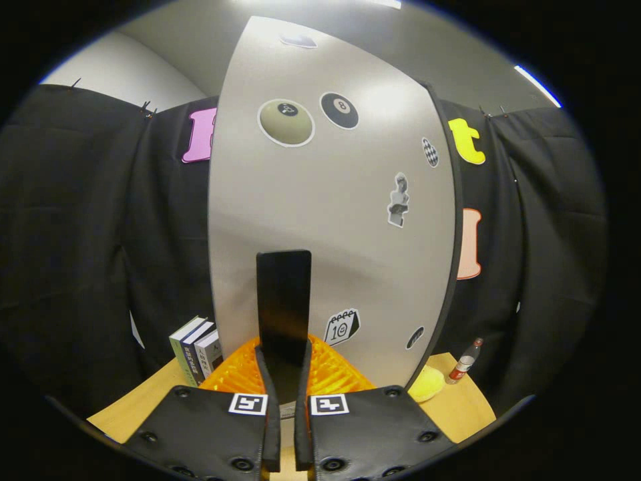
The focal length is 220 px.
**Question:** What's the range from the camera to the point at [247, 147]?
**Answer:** 13.5 cm

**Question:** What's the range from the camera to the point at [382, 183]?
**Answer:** 21.3 cm

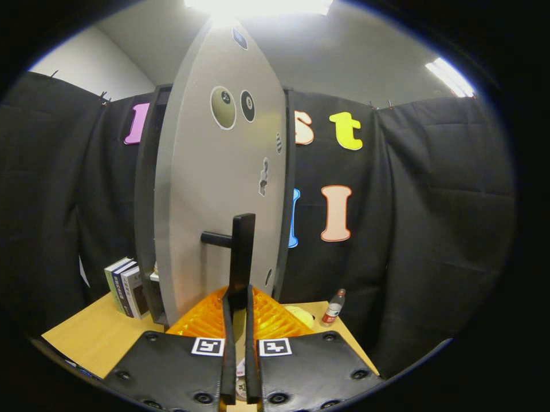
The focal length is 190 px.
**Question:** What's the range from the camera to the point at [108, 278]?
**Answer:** 42.4 cm

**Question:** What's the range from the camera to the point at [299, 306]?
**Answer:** 77.9 cm

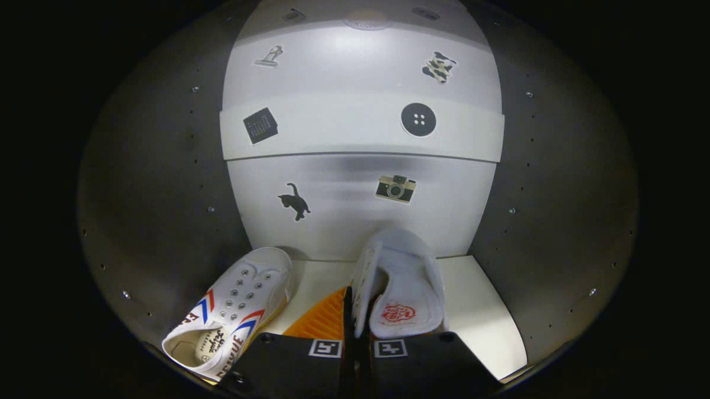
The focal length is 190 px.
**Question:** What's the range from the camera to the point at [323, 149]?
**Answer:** 19.5 cm

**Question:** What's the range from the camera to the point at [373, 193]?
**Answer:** 21.5 cm

